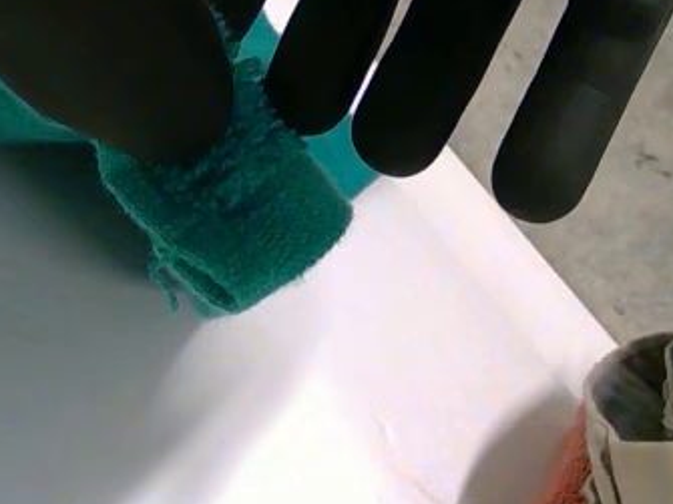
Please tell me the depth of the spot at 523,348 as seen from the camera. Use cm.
45.5 centimetres
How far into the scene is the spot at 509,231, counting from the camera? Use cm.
59.7 centimetres
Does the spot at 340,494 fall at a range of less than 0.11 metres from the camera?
no
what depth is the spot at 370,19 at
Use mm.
130 millimetres
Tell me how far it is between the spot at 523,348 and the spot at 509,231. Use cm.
16.0 centimetres
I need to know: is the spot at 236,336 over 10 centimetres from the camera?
yes
